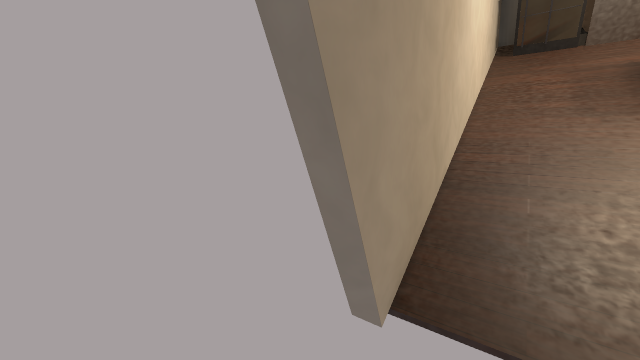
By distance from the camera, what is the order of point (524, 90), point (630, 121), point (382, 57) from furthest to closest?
point (524, 90)
point (630, 121)
point (382, 57)

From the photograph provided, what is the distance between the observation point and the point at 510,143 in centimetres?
218.0

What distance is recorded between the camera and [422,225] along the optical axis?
160.1 cm

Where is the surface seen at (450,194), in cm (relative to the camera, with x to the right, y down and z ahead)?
(89.2, 9.9, 182.3)

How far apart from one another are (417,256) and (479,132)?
1.626 metres

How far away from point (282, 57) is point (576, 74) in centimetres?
397.4

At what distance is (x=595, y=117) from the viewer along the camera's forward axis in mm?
2200

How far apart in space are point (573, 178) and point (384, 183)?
1.474 m

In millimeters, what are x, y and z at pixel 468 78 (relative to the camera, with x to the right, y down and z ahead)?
(1401, -958, 2517)

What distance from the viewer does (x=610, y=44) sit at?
3.680 m

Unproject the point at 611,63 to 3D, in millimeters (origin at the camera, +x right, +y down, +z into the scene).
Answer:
(3382, -1352, 3095)

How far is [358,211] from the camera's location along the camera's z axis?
87.5 centimetres

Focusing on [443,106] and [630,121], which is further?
[630,121]

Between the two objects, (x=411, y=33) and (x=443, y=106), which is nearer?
(x=411, y=33)

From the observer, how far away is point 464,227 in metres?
1.546

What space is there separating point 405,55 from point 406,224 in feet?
2.537

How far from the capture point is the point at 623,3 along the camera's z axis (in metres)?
3.503

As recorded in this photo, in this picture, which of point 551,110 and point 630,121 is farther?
point 551,110

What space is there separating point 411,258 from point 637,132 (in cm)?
197.3

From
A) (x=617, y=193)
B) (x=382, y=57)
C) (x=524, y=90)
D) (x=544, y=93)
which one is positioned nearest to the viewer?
(x=382, y=57)

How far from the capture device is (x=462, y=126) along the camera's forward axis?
2.498 m

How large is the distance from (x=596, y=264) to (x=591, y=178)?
28.81 inches

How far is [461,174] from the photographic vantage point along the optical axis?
198.6 cm
